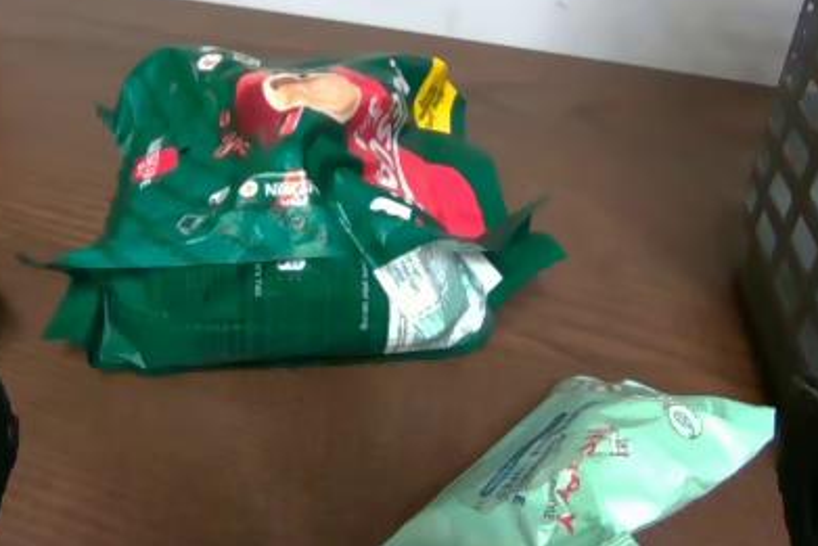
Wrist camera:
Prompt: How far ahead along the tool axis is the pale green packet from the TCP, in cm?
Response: 8.4

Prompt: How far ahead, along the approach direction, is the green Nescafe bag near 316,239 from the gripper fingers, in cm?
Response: 16.6

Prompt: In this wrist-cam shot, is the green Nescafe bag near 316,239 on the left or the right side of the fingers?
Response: left

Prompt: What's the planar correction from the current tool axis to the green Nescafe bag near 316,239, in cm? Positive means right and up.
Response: [-1.0, -7.2]

